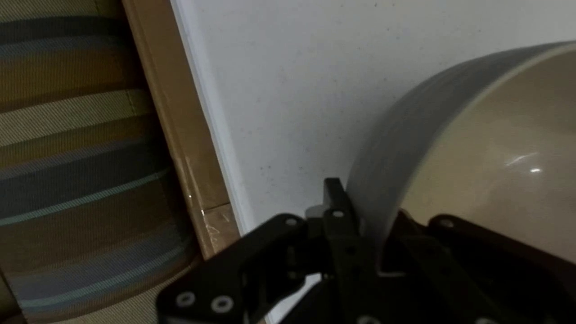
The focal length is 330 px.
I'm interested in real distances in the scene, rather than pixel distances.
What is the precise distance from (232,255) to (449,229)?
0.075m

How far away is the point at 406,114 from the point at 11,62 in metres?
0.213

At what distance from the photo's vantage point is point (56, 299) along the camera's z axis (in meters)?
0.214

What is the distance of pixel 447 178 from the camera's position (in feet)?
0.610

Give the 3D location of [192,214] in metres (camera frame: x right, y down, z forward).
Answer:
(-0.065, 0.034, 0.221)

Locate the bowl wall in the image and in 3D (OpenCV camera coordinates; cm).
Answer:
(418,117), at (4.5, -1.6, 11.5)

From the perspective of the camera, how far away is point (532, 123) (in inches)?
6.58

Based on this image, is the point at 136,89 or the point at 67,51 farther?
the point at 136,89

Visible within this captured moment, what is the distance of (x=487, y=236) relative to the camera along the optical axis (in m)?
0.113

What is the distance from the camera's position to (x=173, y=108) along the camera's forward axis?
0.650ft

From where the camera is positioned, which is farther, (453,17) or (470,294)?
(453,17)

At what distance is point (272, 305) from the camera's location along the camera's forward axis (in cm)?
11.3

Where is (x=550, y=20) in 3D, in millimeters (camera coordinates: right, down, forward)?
(177, -98, 225)

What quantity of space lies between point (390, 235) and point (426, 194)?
0.281ft

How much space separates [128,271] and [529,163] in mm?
254

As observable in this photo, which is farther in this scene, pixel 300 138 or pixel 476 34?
pixel 476 34

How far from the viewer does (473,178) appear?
18.9 centimetres

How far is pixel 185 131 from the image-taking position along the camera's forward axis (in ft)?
0.655
